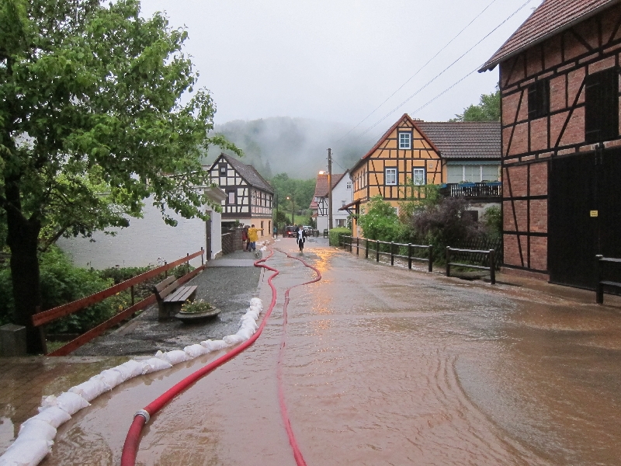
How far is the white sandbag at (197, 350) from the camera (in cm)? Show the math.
Edge pixels: (183, 348), (209, 352)
Actual span ≈ 33.5 cm
Span in pixels = √((209 − 183)² + (352 − 348)²) = 26 px
Focal length ≈ 500 px
Distance from the camera = focal length × actual span / span in pixels = 500 × 33.5 / 26 = 644.2 cm
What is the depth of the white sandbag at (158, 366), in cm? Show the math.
Edge pixels: (142, 372), (171, 364)
Actual span ≈ 35.4 cm
Span in pixels = √((171 − 142)² + (372 − 364)²) = 30 px
Distance from the camera = focal length × actual span / span in pixels = 500 × 35.4 / 30 = 590.0 cm
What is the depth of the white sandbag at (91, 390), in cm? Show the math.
Edge pixels: (68, 391), (108, 388)
Actual span ≈ 39.5 cm
Span in pixels = √((108 − 68)² + (391 − 388)²) = 40 px
Distance from the camera = focal length × actual span / span in pixels = 500 × 39.5 / 40 = 493.8 cm
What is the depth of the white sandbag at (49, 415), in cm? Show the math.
Edge pixels: (31, 418), (70, 416)
Actual span ≈ 32.6 cm
Span in pixels = √((70 − 31)² + (418 − 416)²) = 39 px
Distance from the camera = focal length × actual span / span in pixels = 500 × 32.6 / 39 = 417.9 cm
